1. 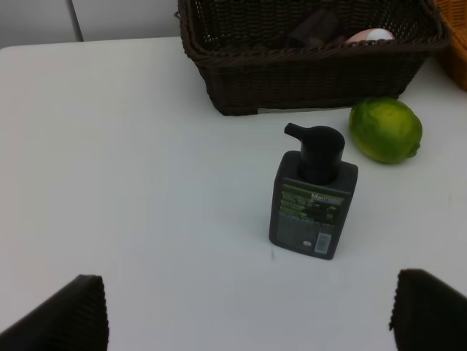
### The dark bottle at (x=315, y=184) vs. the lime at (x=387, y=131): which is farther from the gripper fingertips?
The lime

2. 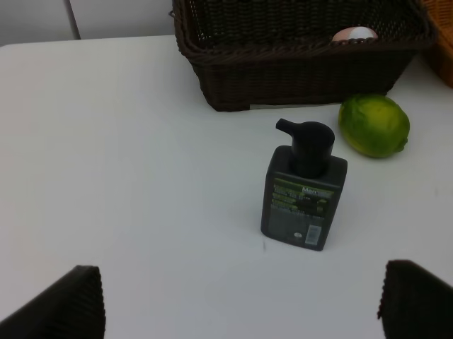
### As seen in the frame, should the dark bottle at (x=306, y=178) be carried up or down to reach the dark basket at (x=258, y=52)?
Up

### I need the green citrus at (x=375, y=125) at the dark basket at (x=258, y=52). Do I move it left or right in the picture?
Left

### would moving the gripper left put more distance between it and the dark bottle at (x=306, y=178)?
Yep

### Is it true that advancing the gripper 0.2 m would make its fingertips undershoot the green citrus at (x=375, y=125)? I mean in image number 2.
Yep

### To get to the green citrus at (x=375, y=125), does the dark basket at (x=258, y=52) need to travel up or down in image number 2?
Down

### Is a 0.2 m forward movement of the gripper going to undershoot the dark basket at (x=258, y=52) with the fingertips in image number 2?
Yep

